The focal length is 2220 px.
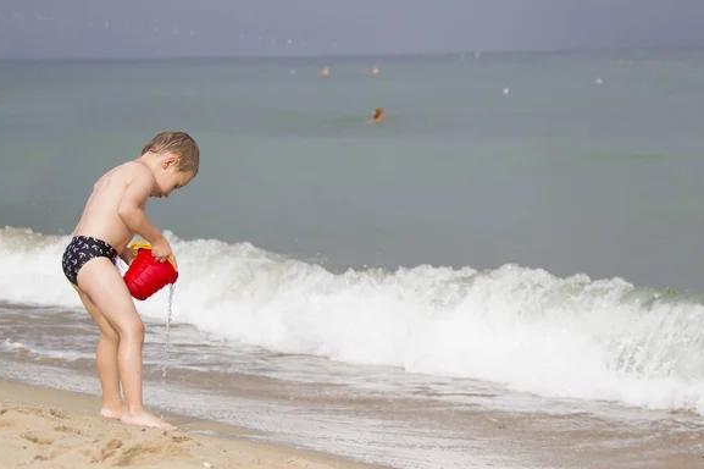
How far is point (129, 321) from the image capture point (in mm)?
8818

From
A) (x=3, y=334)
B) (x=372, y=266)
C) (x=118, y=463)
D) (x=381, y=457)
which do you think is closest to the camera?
(x=118, y=463)

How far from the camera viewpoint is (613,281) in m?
15.3

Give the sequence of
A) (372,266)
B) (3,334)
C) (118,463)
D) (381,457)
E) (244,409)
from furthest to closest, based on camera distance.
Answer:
(372,266) > (3,334) > (244,409) > (381,457) > (118,463)

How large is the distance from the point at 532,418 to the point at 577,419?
8.7 inches

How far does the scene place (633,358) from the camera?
13002 millimetres

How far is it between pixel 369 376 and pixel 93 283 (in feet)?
13.9

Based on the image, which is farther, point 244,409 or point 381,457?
point 244,409

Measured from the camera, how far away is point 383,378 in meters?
12.9

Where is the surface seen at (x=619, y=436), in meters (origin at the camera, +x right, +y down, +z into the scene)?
(1.23, 0.93, 10.23)

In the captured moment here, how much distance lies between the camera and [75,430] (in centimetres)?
800

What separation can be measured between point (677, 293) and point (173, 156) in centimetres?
695

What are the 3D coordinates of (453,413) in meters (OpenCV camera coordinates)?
(0.50, 0.88, 10.96)

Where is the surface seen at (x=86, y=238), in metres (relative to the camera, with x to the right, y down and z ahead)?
(-1.07, 0.02, 8.97)

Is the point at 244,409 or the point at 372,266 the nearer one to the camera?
the point at 244,409

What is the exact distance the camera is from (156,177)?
902cm

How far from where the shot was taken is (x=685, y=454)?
9.60 meters

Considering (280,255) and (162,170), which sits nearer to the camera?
(162,170)

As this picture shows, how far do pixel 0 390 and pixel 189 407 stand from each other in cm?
90

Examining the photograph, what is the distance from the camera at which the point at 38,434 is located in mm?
7821

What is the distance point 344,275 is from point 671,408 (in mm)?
6265

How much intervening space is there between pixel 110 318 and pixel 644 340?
5.33m

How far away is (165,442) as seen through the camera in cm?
760
